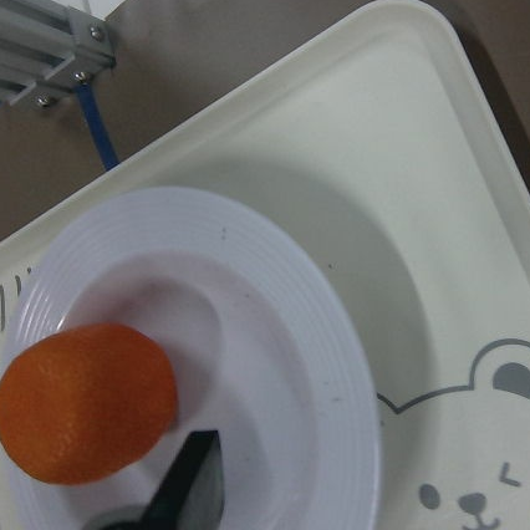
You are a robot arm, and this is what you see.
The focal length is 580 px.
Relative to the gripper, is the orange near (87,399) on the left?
Yes.
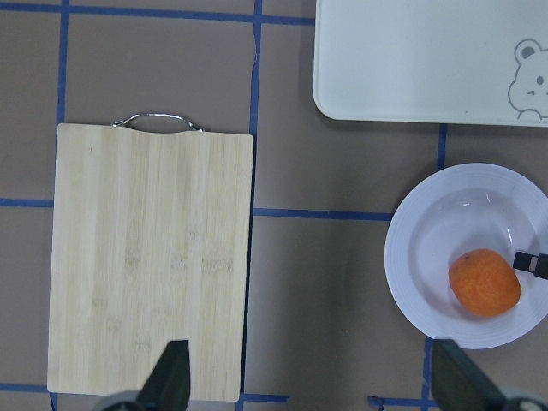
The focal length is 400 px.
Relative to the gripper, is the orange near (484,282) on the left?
No.
